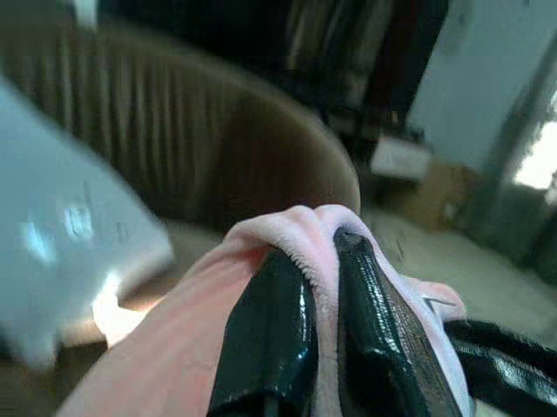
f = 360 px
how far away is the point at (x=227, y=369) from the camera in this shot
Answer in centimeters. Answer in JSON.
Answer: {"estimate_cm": 6.0}
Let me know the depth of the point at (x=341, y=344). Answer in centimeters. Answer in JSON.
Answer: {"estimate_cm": 6.5}
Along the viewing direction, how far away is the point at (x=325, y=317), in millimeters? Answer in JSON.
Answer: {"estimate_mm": 69}
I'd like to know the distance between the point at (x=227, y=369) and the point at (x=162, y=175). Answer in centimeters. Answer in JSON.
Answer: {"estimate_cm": 69.1}
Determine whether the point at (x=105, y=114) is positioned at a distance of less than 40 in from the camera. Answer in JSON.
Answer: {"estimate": true}
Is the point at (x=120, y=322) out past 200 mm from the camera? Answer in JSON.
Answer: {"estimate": true}
